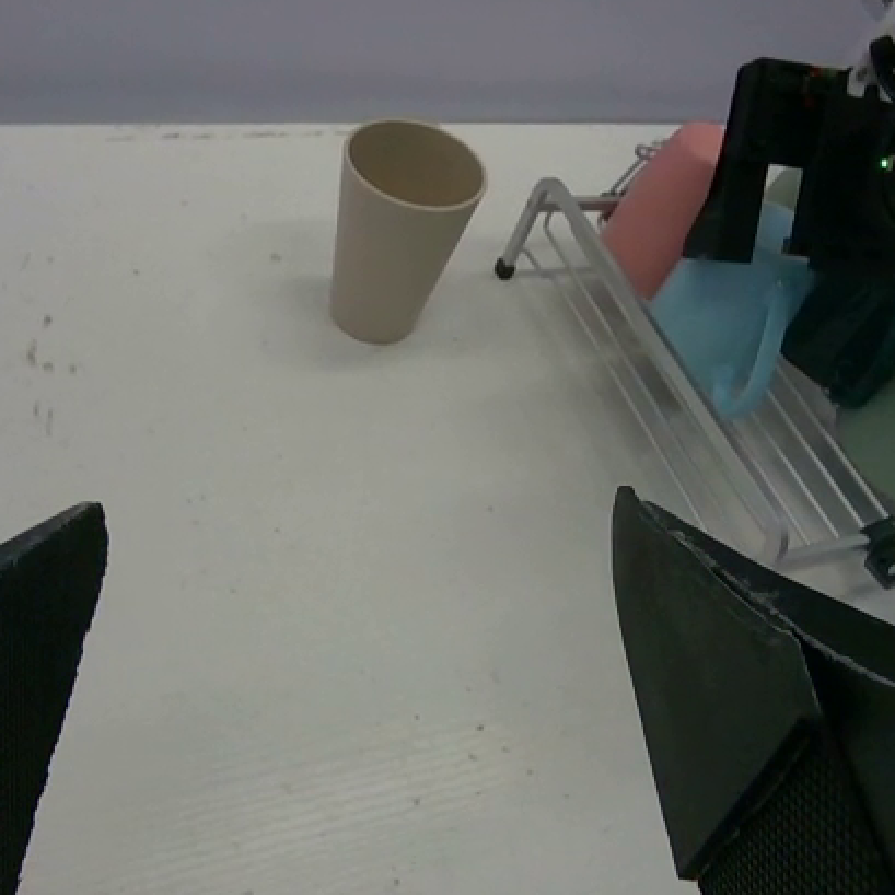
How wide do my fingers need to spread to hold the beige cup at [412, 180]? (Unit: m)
0.072 m
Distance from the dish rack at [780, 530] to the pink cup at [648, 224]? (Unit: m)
0.232 m
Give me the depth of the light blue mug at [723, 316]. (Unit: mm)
515 mm
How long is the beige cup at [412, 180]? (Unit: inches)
5.5 in
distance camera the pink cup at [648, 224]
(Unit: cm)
57.1 cm
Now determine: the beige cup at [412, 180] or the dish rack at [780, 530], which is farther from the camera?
the beige cup
